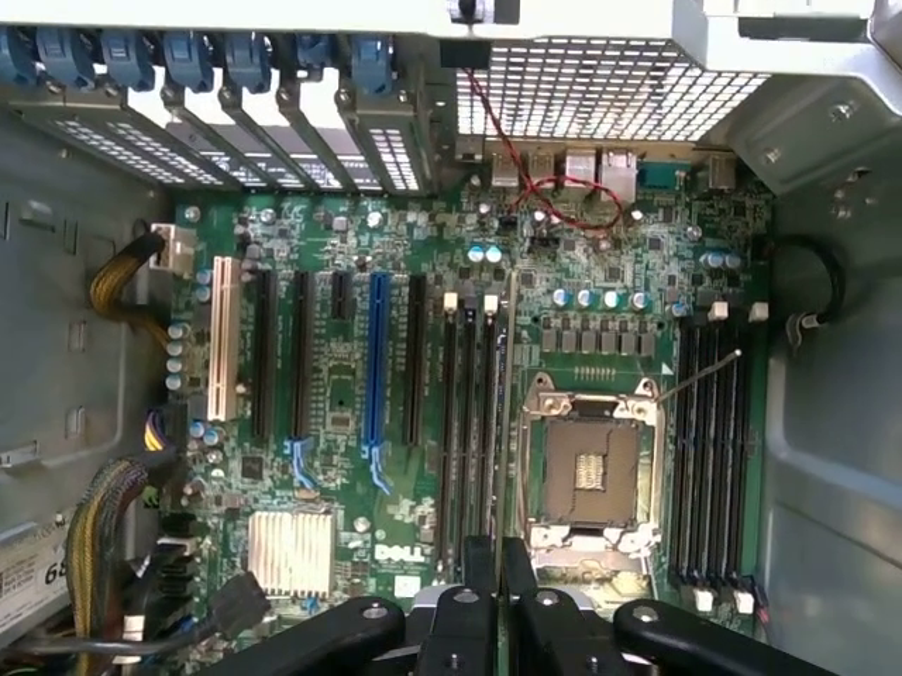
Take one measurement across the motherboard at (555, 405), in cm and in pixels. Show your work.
Actual span ≈ 30.7 cm
Endpoints: (188, 428), (762, 393)
Apparent span = √((762 - 188)² + (428 - 393)²) = 575 px
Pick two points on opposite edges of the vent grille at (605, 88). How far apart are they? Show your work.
Actual span ≈ 10.0 cm
Endpoints: (483, 87), (751, 91)
Apparent span = √((751 - 483)² + (91 - 87)²) = 268 px
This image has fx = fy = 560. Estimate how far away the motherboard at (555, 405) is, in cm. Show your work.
Depth = focal length × actual span / apparent span = 560 × 30.7 / 575 = 29.9 cm
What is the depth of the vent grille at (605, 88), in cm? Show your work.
Depth = focal length × actual span / apparent span = 560 × 10.0 / 268 = 20.9 cm
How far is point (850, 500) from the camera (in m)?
0.228
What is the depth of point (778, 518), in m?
0.280
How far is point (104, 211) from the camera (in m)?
0.258
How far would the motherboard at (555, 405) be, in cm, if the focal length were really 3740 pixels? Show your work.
Depth = focal length × actual span / apparent span = 3740 × 30.7 / 575 = 199.7 cm
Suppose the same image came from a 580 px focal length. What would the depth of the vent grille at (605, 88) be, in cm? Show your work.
Depth = focal length × actual span / apparent span = 580 × 10.0 / 268 = 21.6 cm
